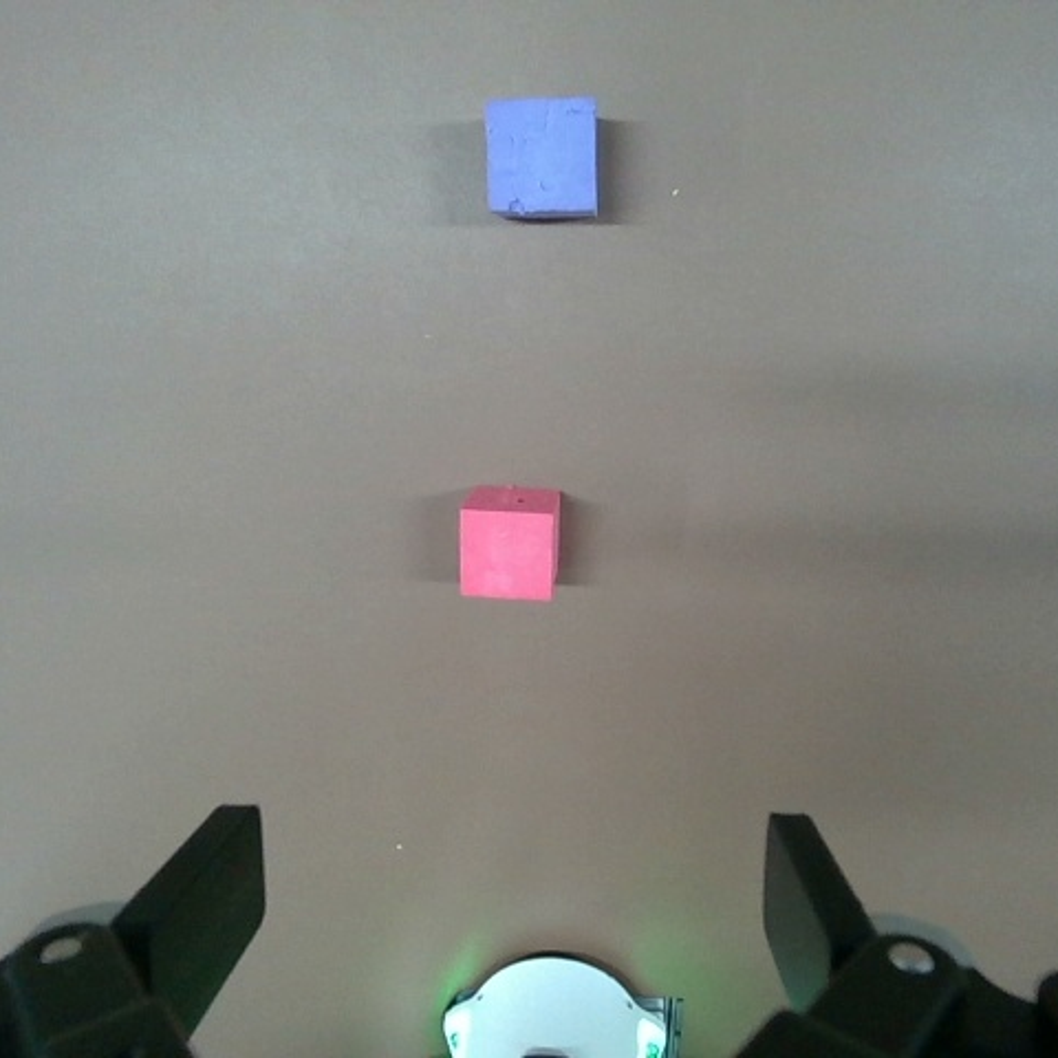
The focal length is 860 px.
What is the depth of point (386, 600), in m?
0.625
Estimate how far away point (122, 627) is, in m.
0.642
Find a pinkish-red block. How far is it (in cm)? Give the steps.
Location: (510, 523)
Edges: (461, 543), (556, 543)
Apparent span = 556 - 461 = 95 px
True span ≈ 6.1 cm
Distance = focal length · true span / apparent span = 860 · 6.1 / 95 = 55.2 cm
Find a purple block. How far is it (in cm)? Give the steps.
Location: (541, 137)
Edges: (488, 157), (596, 157)
Apparent span = 596 - 488 = 108 px
True span ≈ 6.0 cm
Distance = focal length · true span / apparent span = 860 · 6.0 / 108 = 47.8 cm
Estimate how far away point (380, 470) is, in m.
0.596
